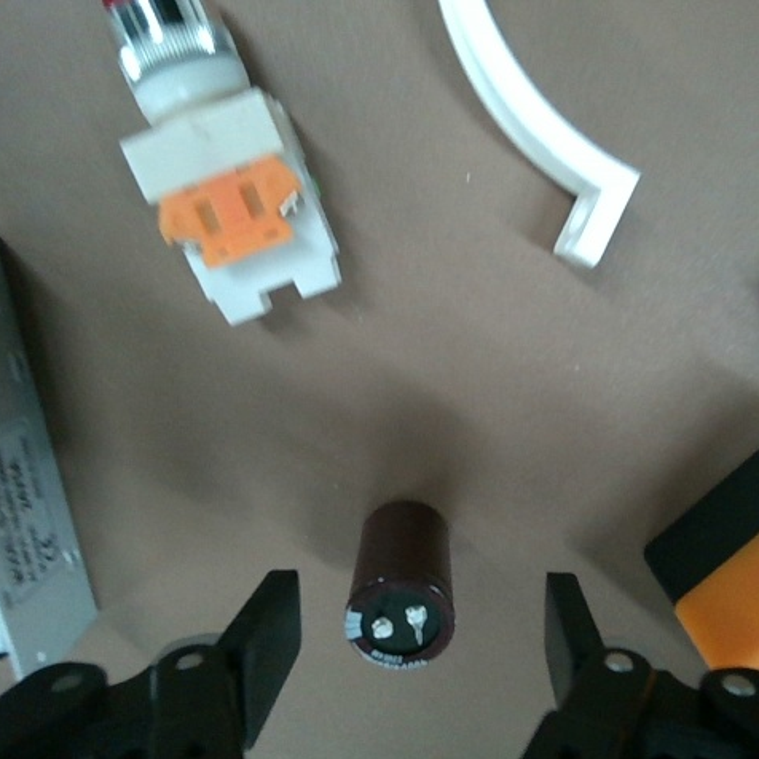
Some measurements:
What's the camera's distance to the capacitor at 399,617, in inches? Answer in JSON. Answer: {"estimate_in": 6.4}
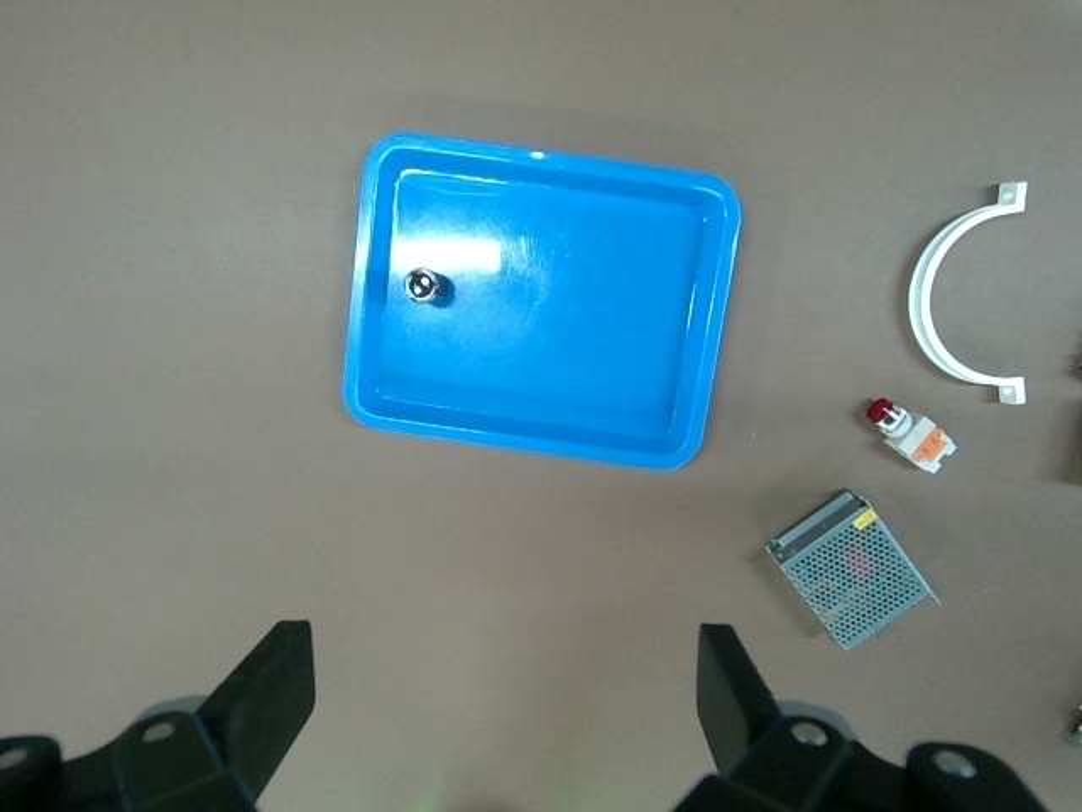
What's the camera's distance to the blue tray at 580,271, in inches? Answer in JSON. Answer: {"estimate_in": 23.9}
